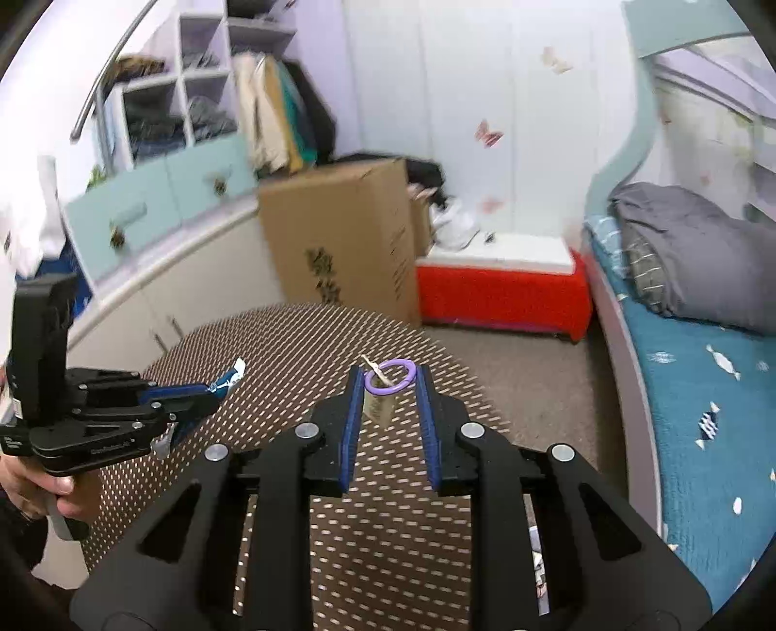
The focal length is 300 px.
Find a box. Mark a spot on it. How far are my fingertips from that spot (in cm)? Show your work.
Where the fingertips would meet: pixel (392, 381), depth ≈ 12.9 cm
Box: pixel (338, 226), depth ≈ 88.3 cm
Forward = object depth - fingertip depth = 88.3 - 12.9 = 75.4 cm
Right of the fingertips ≈ -15.7 cm
Down from the fingertips ≈ -25.7 cm
Straight-line distance = √(forward² + right² + down²) = √(75.4² + (-15.7)² + (-25.7)²) = 81.2 cm
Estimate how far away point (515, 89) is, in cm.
99.4
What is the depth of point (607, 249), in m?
1.007
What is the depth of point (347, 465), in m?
0.069
